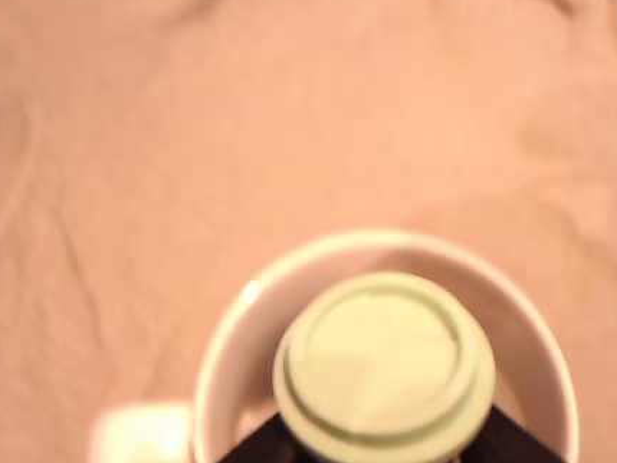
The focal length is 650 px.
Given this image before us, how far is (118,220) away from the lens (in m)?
0.238

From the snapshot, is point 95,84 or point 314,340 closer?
point 314,340

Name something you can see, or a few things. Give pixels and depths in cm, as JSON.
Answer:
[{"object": "coffee cup", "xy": [534, 360], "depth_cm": 14.3}, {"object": "pale green capsule", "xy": [383, 388], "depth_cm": 9.2}]

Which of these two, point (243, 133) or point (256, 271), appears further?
point (243, 133)

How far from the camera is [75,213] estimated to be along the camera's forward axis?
23.8 cm

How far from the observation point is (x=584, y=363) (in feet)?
0.707

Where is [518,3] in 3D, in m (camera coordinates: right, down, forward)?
(0.090, -0.097, 0.277)

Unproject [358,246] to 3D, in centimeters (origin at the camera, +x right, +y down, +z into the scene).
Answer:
(1.2, 0.4, 15.2)

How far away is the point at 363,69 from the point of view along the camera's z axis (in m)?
0.268

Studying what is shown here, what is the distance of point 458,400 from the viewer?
0.089m

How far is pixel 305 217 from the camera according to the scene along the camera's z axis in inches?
9.41

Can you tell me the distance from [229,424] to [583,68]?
0.702ft

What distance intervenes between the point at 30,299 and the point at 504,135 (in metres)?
0.183

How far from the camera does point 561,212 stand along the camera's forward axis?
241mm

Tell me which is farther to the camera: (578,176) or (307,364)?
(578,176)

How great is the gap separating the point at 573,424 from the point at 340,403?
2.66 inches

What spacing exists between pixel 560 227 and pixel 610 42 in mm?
92

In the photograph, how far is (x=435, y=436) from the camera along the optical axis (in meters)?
0.089
